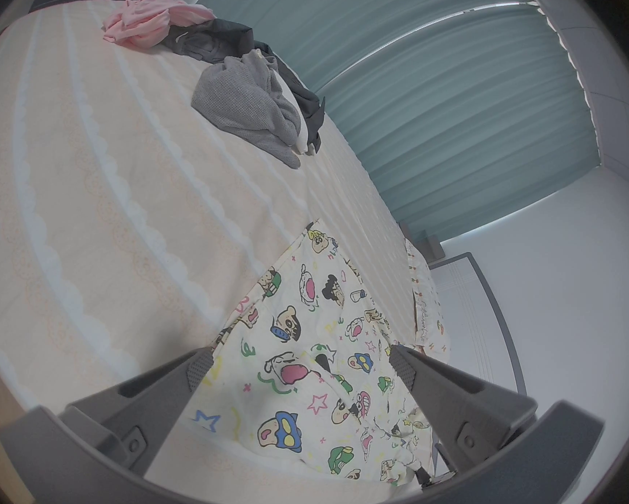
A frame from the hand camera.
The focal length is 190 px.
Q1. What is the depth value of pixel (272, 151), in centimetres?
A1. 31.5 cm

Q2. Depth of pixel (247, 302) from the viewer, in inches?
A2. 6.9 in

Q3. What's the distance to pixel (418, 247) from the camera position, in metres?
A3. 1.616 m

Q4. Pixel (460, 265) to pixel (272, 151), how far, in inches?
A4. 62.2 in

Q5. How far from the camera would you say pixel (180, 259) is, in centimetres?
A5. 13.6 cm

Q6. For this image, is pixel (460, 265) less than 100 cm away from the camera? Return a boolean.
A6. False

